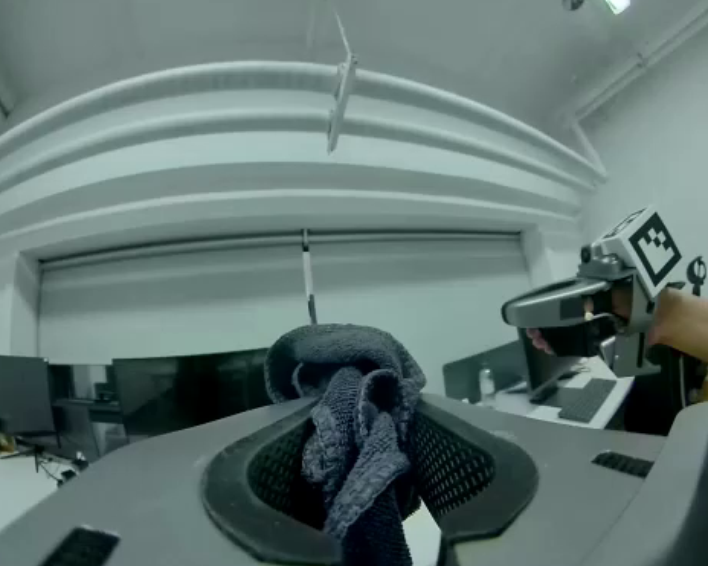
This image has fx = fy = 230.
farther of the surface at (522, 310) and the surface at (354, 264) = the surface at (354, 264)
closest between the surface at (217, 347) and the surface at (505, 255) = the surface at (217, 347)
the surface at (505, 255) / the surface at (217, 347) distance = 2034 mm
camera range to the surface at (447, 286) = 1408 mm
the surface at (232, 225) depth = 1047 mm
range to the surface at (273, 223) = 1109 mm
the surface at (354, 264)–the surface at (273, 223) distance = 490 mm
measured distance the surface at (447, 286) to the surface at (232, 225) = 1288 mm
